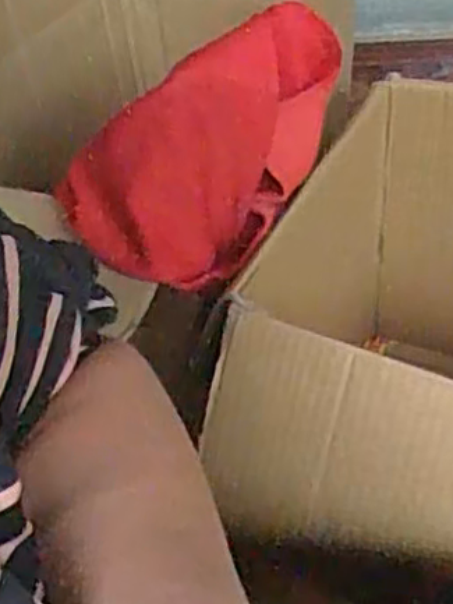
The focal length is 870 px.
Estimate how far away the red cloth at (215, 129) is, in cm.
62.5
